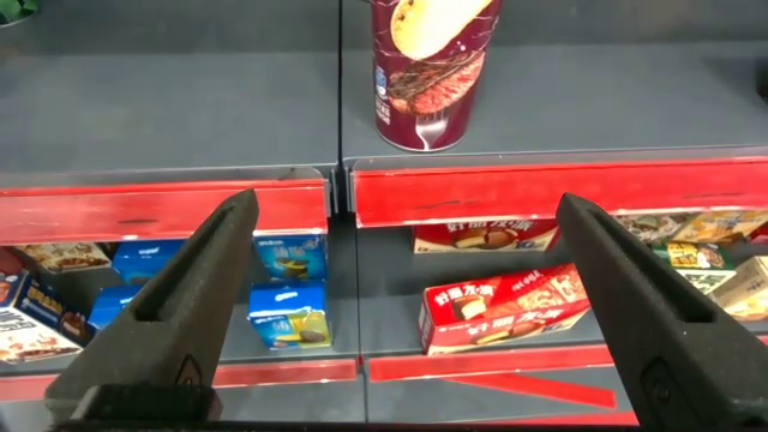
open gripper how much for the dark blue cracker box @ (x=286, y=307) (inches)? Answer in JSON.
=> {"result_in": 3.6}
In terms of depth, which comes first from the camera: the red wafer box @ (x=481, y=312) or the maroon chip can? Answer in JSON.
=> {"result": "maroon chip can"}
